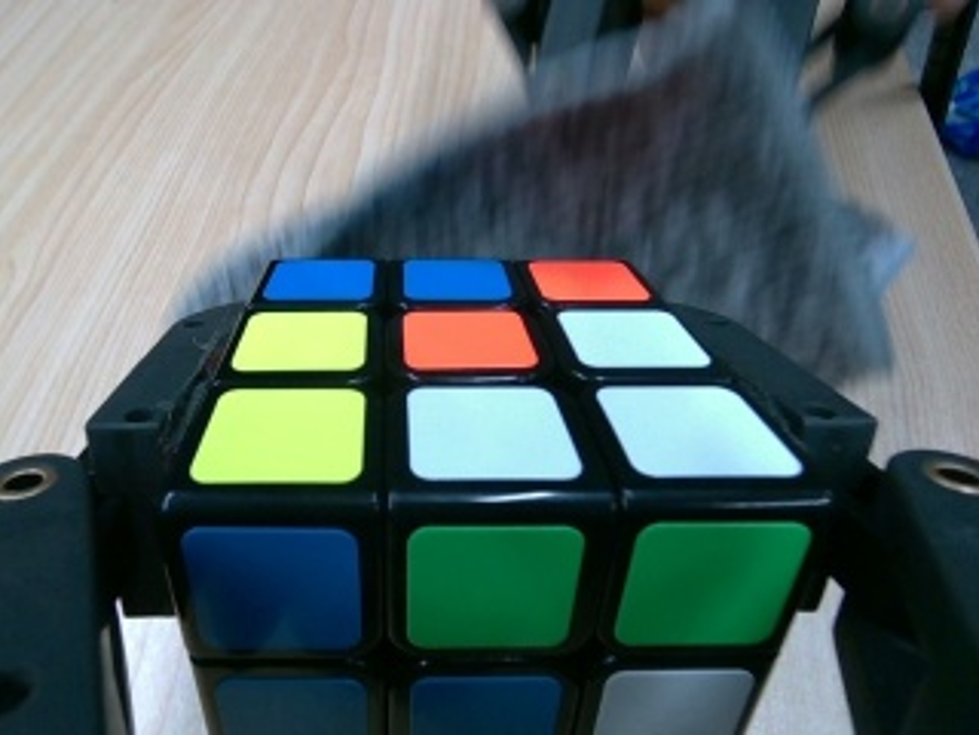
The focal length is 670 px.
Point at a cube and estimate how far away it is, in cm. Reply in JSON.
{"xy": [475, 445], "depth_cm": 6.8}
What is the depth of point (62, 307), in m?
0.258
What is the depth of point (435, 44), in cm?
32.5
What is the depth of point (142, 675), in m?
0.172
